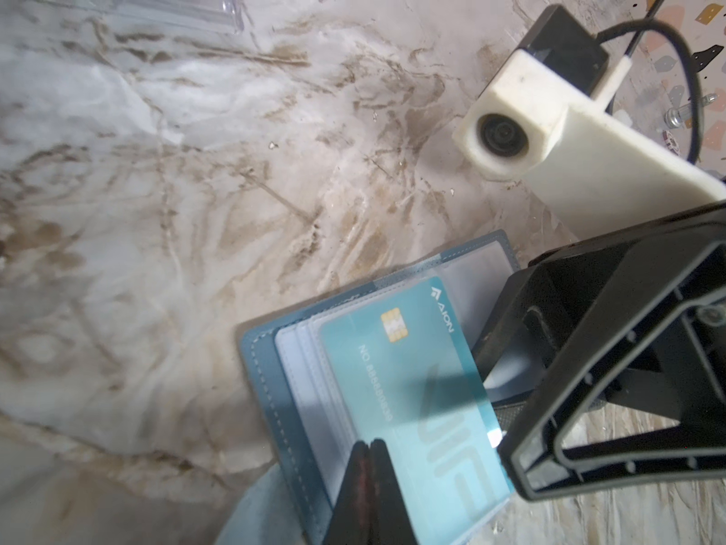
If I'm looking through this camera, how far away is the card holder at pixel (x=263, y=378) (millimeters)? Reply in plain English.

The distance from the camera to the card holder at pixel (x=263, y=378) is 101 mm.

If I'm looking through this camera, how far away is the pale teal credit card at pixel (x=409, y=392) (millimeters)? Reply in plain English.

The distance from the camera to the pale teal credit card at pixel (x=409, y=392) is 110 mm.

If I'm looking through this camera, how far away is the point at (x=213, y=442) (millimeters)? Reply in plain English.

The distance from the camera to the point at (x=213, y=442) is 93 mm.

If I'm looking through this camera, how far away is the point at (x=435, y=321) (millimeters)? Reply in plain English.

The distance from the camera to the point at (x=435, y=321) is 119 mm.

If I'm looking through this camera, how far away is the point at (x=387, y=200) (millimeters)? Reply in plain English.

The distance from the camera to the point at (x=387, y=200) is 155 mm.

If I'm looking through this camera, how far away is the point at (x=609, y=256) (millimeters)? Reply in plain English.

The distance from the camera to the point at (x=609, y=256) is 111 mm.

